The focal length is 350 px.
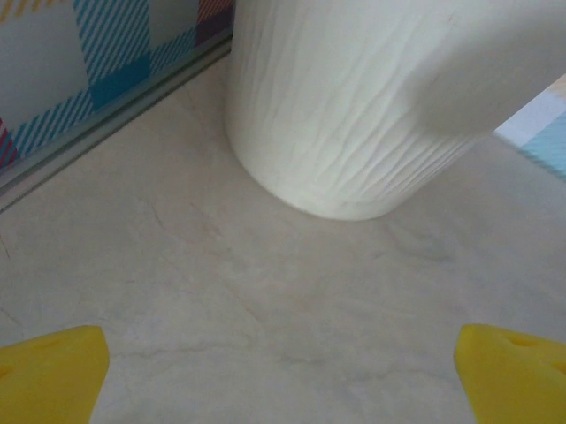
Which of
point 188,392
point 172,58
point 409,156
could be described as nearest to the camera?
point 188,392

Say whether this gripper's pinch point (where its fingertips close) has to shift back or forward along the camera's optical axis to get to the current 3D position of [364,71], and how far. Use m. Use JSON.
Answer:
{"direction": "forward", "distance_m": 0.094}

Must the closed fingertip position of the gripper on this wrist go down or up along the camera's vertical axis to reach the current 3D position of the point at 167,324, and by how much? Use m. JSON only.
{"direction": "down", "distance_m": 0.041}

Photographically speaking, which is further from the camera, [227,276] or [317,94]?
[227,276]

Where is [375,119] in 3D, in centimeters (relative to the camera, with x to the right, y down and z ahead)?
(5.9, -5.7, 21.0)

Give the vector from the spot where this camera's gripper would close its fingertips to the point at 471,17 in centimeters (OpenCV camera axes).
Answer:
(8.4, -12.1, 5.8)

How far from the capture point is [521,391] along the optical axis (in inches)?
2.75

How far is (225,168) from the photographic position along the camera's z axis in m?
0.320

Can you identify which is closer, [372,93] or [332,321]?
[372,93]

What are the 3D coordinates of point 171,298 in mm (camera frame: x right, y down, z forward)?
(-76, 61, 247)

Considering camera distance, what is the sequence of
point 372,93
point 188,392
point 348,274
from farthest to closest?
1. point 348,274
2. point 188,392
3. point 372,93

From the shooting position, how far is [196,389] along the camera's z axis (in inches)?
8.73

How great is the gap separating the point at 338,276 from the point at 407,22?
0.639ft

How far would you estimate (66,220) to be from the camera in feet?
0.838

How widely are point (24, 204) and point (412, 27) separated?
27.8 cm

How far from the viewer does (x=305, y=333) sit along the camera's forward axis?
0.260 meters

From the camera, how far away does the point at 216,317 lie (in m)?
0.249

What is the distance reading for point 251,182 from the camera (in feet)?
1.047

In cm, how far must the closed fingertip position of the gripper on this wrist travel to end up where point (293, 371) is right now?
16.9

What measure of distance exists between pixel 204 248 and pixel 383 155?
5.93 inches

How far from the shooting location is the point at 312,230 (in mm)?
310

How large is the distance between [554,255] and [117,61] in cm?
51.5

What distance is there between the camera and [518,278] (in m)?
0.348

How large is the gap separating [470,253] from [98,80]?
1.359 feet

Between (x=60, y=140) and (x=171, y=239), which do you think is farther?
(x=60, y=140)

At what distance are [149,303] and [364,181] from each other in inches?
7.12

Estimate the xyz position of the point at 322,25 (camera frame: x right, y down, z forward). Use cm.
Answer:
(2.3, -9.9, 18.1)
